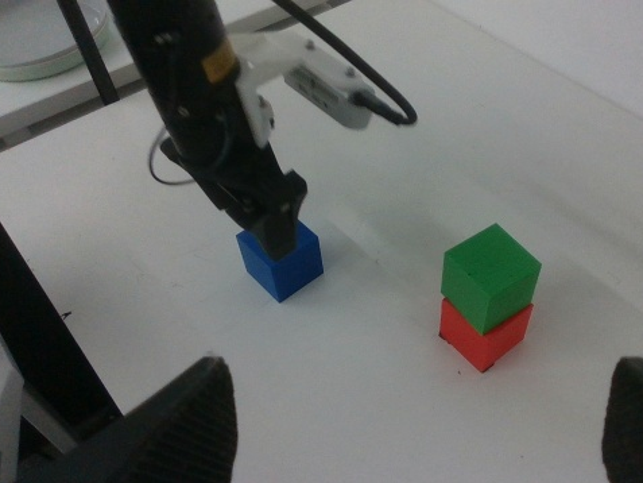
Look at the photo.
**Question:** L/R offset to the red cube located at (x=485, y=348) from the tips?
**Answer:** My estimate is 2.6 in right.

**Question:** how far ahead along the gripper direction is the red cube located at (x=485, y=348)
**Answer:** 11.8 in more.

